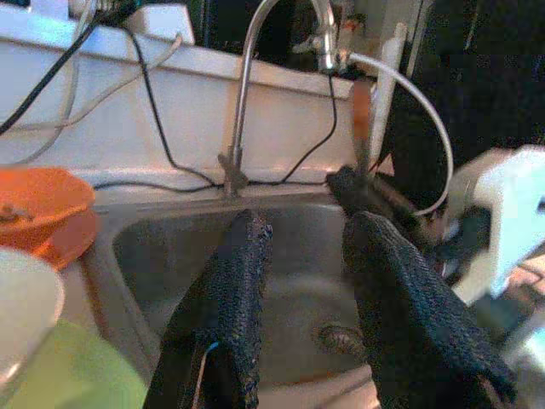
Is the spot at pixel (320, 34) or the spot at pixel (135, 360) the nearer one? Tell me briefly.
The spot at pixel (135, 360) is the nearer one.
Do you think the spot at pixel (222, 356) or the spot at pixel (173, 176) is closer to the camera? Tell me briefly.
Looks like the spot at pixel (222, 356).
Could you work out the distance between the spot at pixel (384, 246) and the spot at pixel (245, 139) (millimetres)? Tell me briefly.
Roughly 605 millimetres.
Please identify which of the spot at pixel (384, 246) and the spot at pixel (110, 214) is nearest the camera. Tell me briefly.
The spot at pixel (384, 246), it seems.
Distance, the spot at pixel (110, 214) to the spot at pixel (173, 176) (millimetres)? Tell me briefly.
140 millimetres
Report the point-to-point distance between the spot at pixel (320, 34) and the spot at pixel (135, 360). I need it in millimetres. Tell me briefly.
About 388 millimetres.
